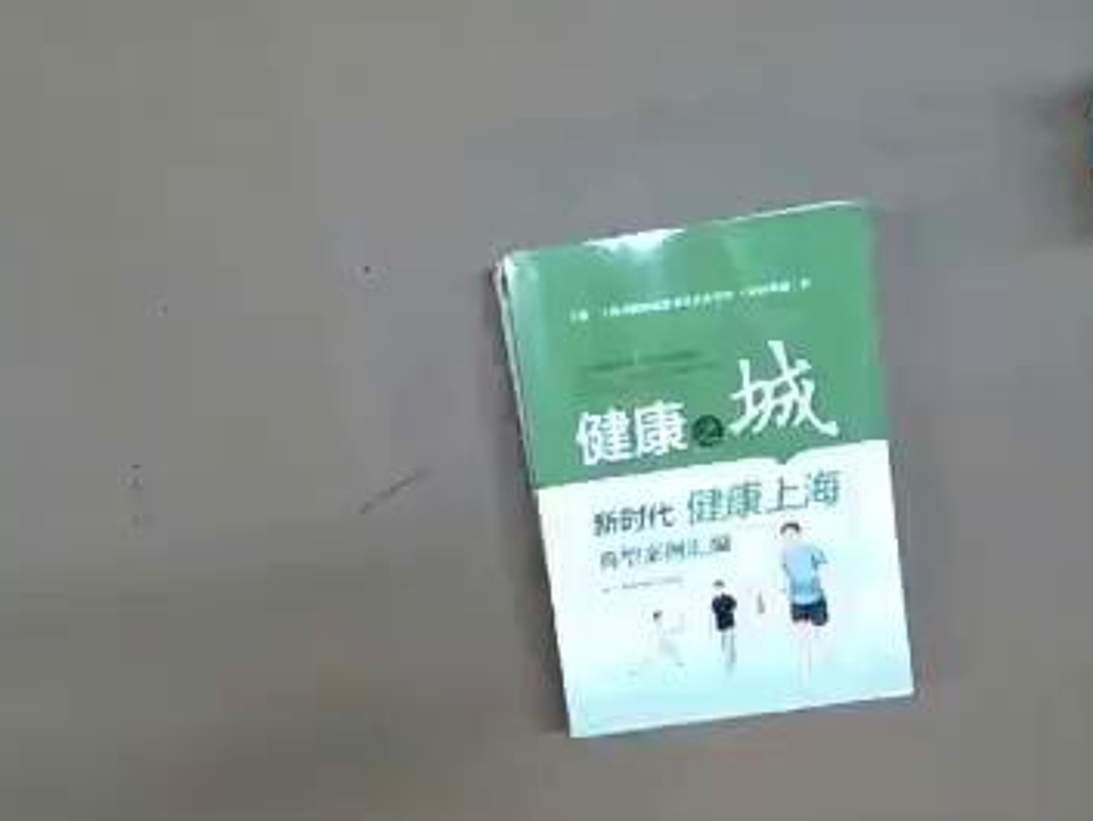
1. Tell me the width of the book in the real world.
Approx. 172mm
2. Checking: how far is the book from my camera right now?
Approx. 574mm
